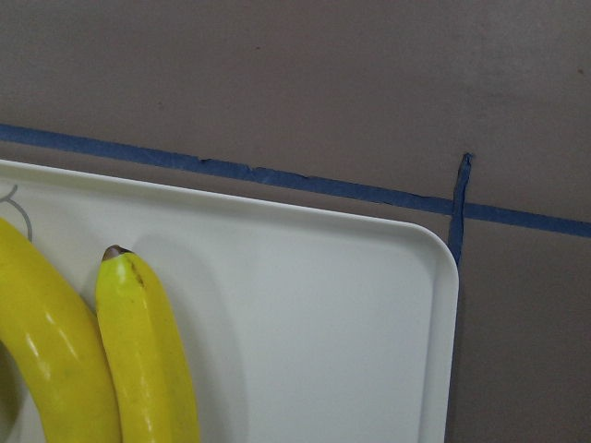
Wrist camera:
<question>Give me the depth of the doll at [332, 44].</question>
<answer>Can't see any doll.</answer>
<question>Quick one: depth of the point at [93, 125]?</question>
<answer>25.9 centimetres.</answer>
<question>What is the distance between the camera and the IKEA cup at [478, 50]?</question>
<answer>Not in frame.</answer>
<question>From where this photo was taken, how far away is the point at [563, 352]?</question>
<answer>27.3 centimetres.</answer>
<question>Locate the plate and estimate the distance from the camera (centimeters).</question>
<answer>[322, 322], 25.8 centimetres</answer>
